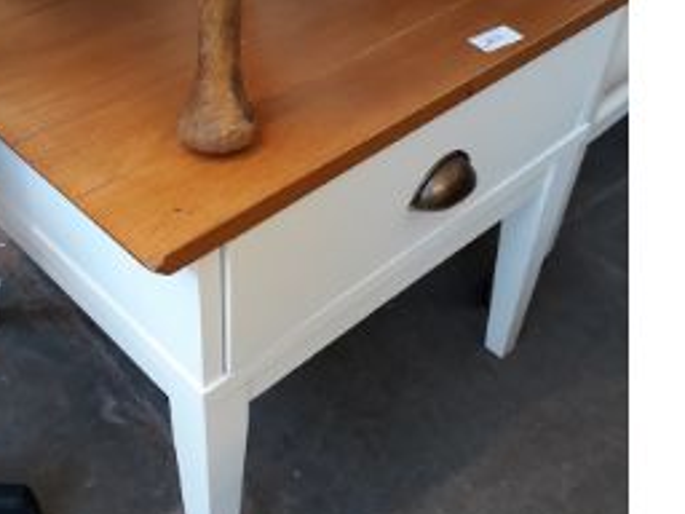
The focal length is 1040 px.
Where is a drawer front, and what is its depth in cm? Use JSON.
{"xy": [381, 218], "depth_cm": 90.3}
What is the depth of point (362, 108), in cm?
82.4
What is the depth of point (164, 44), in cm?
89.4
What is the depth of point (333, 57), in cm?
87.5
